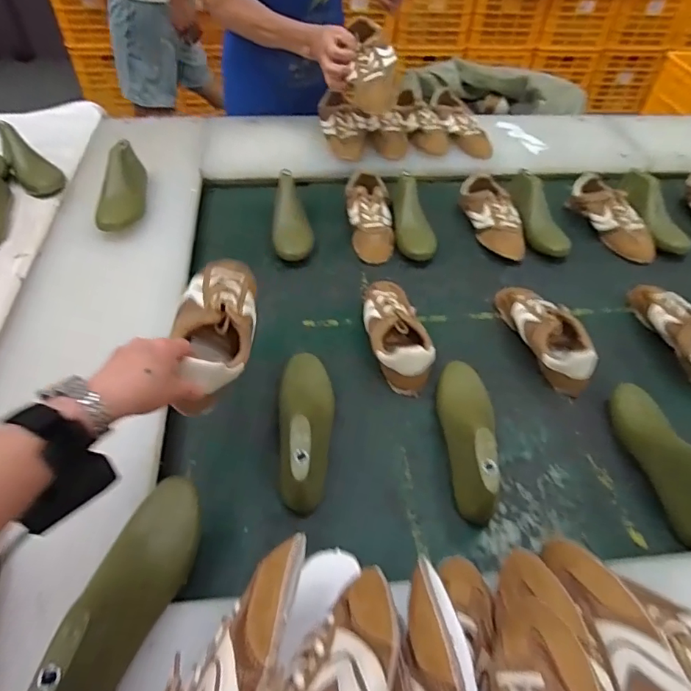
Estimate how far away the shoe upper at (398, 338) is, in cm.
75.2
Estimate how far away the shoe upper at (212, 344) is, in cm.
55.1
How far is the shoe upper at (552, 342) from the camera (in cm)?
74.9
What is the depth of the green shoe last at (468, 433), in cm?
62.2
